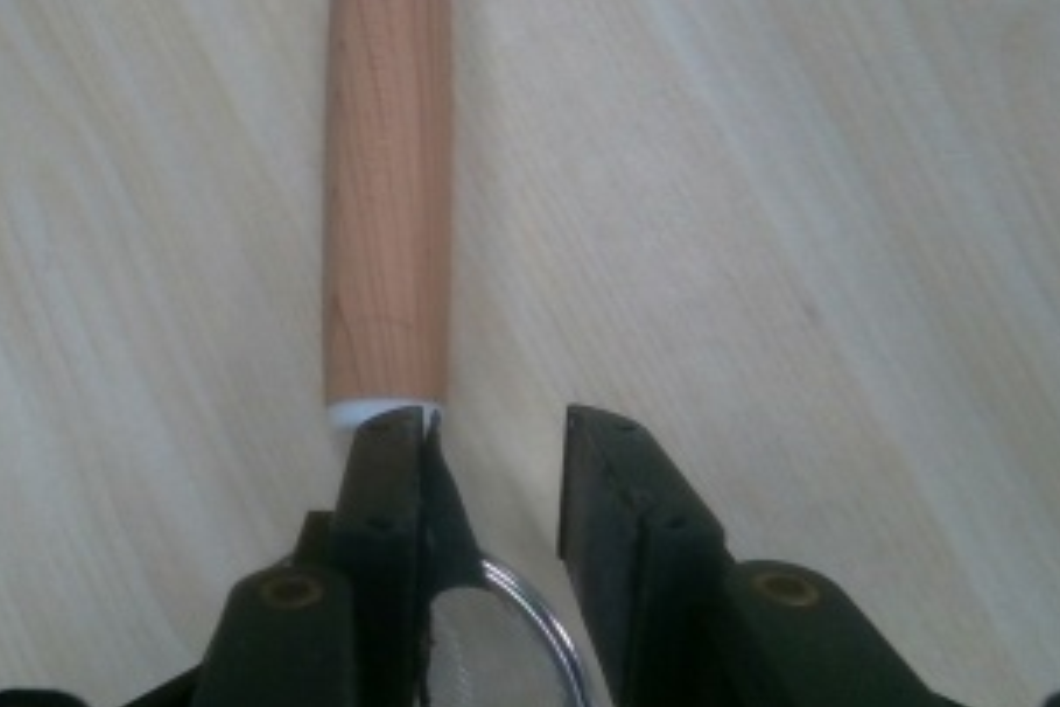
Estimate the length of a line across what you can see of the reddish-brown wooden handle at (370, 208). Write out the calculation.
Actual span: about 2.3 cm
Endpoints: (327, 208), (449, 208)
Apparent span = 449 - 327 = 122 px
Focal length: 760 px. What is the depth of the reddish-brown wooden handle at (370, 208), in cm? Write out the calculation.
Distance from the camera = focal length * actual span / apparent span = 760 * 2.3 / 122 = 14.3 cm
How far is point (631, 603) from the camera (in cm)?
7.8
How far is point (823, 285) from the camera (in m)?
0.137
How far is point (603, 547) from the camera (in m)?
0.087
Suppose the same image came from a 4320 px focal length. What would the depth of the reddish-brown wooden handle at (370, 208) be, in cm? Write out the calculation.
Distance from the camera = focal length * actual span / apparent span = 4320 * 2.3 / 122 = 81.4 cm
